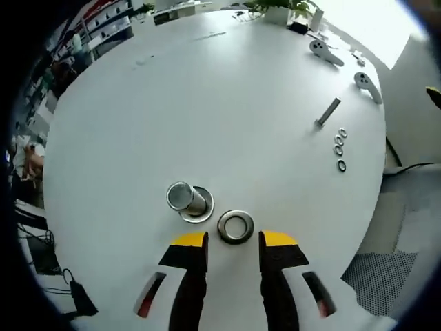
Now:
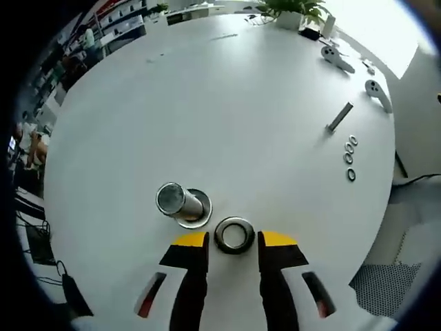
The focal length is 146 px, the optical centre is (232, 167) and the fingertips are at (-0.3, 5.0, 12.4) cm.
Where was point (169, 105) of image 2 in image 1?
[164, 106]
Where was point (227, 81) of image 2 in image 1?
[219, 80]
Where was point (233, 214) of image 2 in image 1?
[233, 208]
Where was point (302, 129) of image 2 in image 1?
[293, 124]
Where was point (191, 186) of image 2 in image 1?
[194, 184]
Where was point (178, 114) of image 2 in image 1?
[173, 114]
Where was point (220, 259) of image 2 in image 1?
[221, 252]
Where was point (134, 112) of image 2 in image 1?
[128, 114]
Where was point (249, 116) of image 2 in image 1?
[242, 113]
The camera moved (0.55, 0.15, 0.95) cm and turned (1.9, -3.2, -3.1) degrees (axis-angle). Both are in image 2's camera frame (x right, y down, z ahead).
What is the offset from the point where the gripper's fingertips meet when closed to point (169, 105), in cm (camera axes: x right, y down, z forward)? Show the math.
In image 1: (164, 106)
Lens distortion: too large to triangulate
Depth by eye: about 18.6 cm
Right of the camera: about -9.1 cm
Down from the camera: about -9.1 cm
Offset = (right, down, depth) - fingertips = (-9.1, -9.1, 18.6) - (-0.3, 5.0, 12.4) = (-8.8, -14.1, 6.2) cm
Between the fingers? no
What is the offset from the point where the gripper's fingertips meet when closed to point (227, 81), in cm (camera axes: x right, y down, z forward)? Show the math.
In image 1: (219, 80)
Lens distortion: too large to triangulate
Depth by eye: about 21.0 cm
Right of the camera: about -0.7 cm
Down from the camera: about -14.3 cm
Offset = (right, down, depth) - fingertips = (-0.7, -14.3, 21.0) - (-0.3, 5.0, 12.4) = (-0.4, -19.3, 8.6) cm
Between the fingers? no
